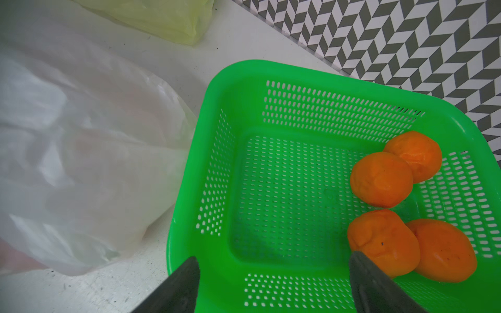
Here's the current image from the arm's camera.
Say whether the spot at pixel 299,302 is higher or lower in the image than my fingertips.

lower

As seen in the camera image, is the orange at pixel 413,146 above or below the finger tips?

above

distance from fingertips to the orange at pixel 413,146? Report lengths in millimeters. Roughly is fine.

271 millimetres

